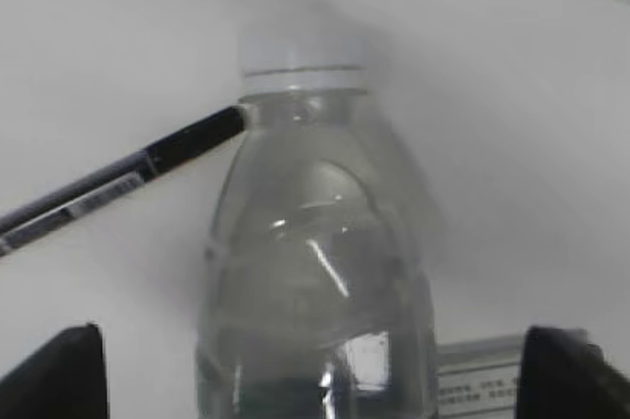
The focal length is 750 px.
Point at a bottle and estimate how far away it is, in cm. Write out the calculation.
Position in the image: (291, 230)
Edges: (205, 299), (426, 288)
Size in pixels = √((426 - 205)² + (299 - 288)²) = 221 px
Actual size ≈ 6.4 cm
Depth = focal length × actual size / size in pixels = 750 × 6.4 / 221 = 21.7 cm
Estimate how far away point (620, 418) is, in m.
0.09
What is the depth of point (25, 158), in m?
0.21
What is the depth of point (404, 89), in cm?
21.5
